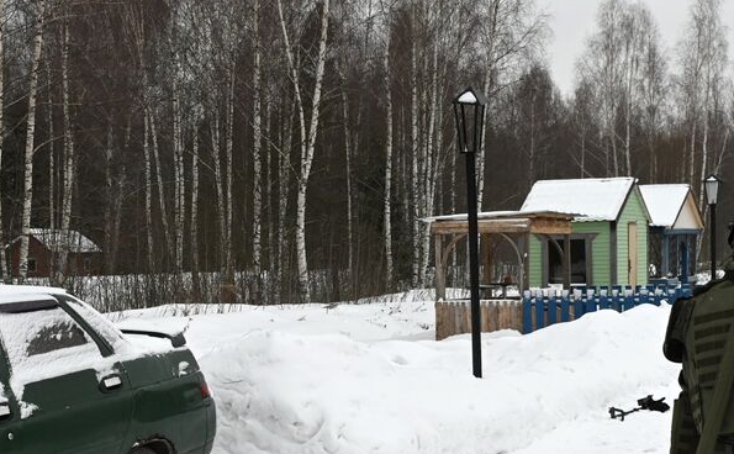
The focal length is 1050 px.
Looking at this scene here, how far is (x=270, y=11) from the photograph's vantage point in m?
27.4

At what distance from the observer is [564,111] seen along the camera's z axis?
7261 centimetres

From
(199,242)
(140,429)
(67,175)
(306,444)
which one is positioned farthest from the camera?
(199,242)

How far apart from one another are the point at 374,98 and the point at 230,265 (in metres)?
12.3

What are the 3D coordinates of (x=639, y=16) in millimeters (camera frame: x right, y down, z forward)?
(12873, -9961, 53546)

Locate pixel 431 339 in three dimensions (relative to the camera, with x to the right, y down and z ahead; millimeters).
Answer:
(1283, 2330, 21680)

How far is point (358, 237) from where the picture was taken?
3180 centimetres

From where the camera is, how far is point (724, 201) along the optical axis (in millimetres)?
69965

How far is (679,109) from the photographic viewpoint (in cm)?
5527

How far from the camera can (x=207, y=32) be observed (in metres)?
29.0

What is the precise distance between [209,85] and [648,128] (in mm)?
30175

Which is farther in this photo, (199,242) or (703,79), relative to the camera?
(703,79)

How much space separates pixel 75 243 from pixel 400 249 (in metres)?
14.0

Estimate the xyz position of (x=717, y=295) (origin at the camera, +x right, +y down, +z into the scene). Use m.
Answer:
(1.28, 0.26, 4.07)

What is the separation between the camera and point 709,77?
53640 millimetres

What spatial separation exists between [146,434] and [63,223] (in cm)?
1861

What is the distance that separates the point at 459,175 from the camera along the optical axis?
46656 millimetres

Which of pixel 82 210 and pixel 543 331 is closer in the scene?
pixel 543 331

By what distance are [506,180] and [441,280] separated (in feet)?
127

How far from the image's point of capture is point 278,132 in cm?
3309

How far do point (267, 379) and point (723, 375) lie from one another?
527 centimetres

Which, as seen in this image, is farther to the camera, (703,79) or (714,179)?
(703,79)

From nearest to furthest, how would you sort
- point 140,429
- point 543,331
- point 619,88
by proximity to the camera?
point 140,429, point 543,331, point 619,88
